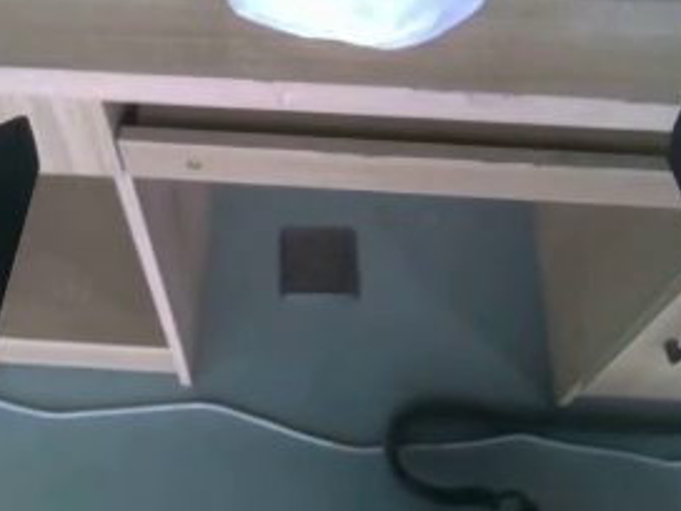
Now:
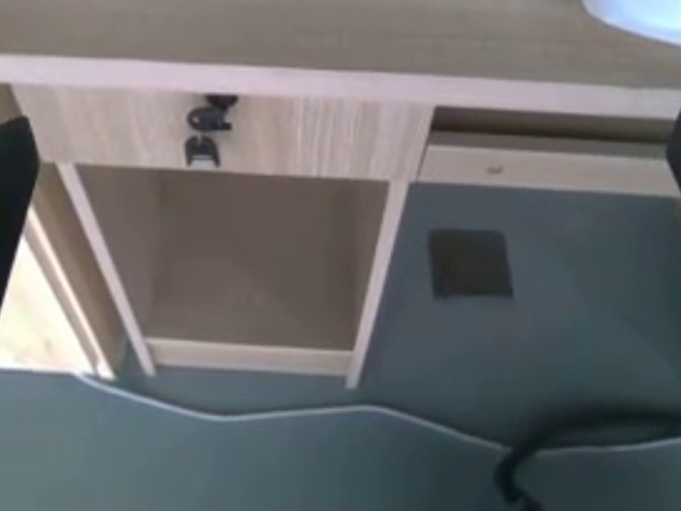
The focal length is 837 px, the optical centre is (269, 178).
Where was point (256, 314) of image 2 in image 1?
[81, 311]
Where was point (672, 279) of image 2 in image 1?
[520, 277]
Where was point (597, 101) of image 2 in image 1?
[236, 93]
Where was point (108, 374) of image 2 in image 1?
out of view
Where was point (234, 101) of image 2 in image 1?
out of view
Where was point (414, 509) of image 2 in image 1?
[238, 506]
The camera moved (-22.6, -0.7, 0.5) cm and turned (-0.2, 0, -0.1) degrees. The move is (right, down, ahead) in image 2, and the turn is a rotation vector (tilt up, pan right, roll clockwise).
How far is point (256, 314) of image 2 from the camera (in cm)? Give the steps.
Match in image 1: (81, 311)
Lens distortion: small
Without the rotation = (81, 311) rotated by (0.2, 0, 0.1) degrees = (81, 308)
Parallax in x = 81 - 256 = -175 px
Pixels from centre = 81 - 269 = -188 px
Depth = (focal length × move right - pixels from centre × move ahead) / parallax = (837 × (-22.6) - (-188) × 0.5) / (-175) = (-18916.2 - (-94)) / (-175) = -18822.2 / (-175) = 107.6 cm
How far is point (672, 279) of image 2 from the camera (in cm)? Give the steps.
Match in image 1: (520, 277)
Lens distortion: small
Without the rotation = (520, 277) rotated by (0.2, 0, 0.1) degrees = (520, 274)
Parallax in x = 520 - 672 = -152 px
Pixels from centre = 520 - 269 = 251 px
Depth = (focal length × move right - pixels from centre × move ahead) / parallax = (837 × (-22.6) - 251 × 0.5) / (-152) = (-18916.2 - 125.5) / (-152) = -19041.7 / (-152) = 125.3 cm
